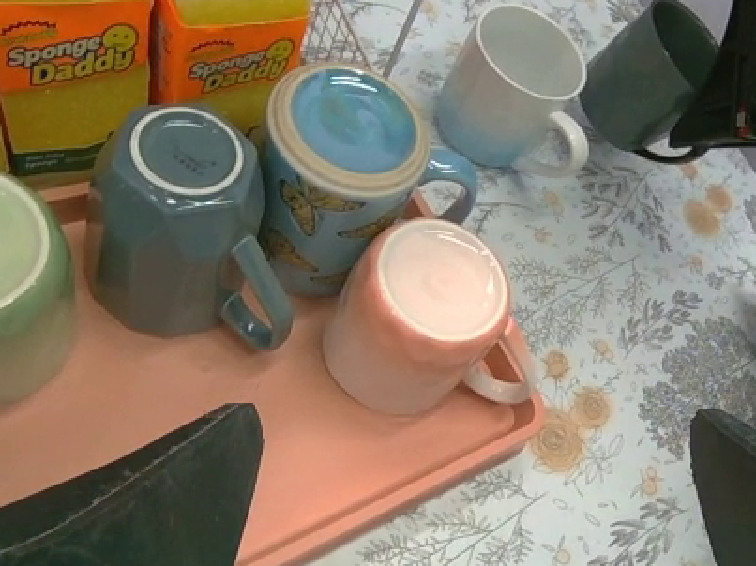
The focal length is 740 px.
<question>If the gripper must avoid moving toward the light blue mug seen at (347, 154), should it shift left or right in the camera image?</question>
<answer>Right</answer>
<question>Relative to the gripper in the camera image, which side does the light blue mug seen at (347, 154) occupy, left or right?</question>
<answer>Left</answer>
<question>If a horizontal line swept up the image from its bottom edge, which would it touch first, the light blue mug seen at (347, 154) or the handle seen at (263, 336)?</question>
<answer>The handle</answer>
<question>From the camera, which is not to the left of the other, the pink mug seen at (423, 313) or the handle?</question>
<answer>The pink mug</answer>
<question>Which object has less sideways clearance from the picture's right border, the pink mug seen at (423, 313) or the handle?</question>
<answer>The pink mug</answer>
